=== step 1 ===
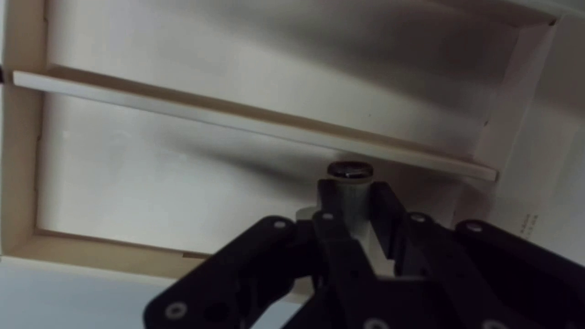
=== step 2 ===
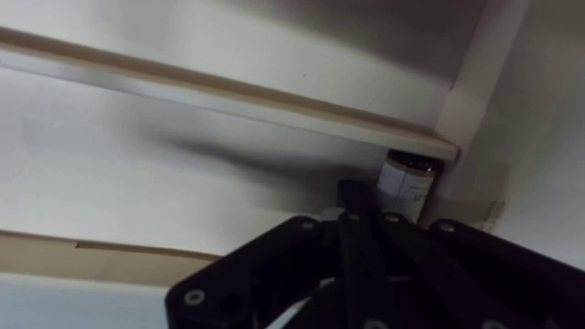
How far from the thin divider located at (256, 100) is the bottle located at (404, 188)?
0.080 metres
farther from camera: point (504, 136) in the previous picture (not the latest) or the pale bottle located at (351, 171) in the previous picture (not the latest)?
point (504, 136) in the previous picture (not the latest)
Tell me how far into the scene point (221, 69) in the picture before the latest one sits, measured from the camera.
0.182 metres
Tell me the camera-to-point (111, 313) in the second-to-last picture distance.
0.213 metres
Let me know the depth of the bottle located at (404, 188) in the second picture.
0.158 metres
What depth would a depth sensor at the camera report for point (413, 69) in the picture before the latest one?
0.196 metres
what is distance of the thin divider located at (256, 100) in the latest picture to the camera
0.148 metres
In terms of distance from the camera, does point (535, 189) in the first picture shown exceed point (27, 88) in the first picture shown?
yep
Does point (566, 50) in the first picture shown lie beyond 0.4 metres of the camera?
nope
